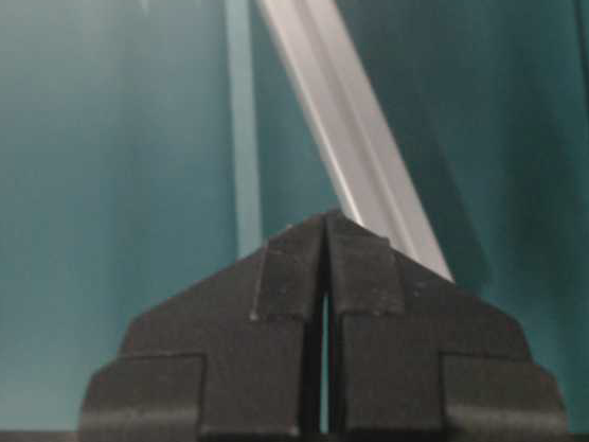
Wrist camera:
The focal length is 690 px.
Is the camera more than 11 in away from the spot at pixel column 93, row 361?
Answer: yep
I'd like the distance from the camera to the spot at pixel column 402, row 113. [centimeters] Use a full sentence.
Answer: Measured from the camera, the spot at pixel column 402, row 113 is 37 cm away.
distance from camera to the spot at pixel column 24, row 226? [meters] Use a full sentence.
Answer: The spot at pixel column 24, row 226 appears at a camera distance of 0.36 m.
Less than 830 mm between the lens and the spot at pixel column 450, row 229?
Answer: yep
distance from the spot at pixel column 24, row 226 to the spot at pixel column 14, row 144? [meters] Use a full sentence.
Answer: The spot at pixel column 14, row 144 lies at a distance from the spot at pixel column 24, row 226 of about 0.04 m.
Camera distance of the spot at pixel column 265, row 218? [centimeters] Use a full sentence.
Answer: From where the picture was taken, the spot at pixel column 265, row 218 is about 36 cm away.
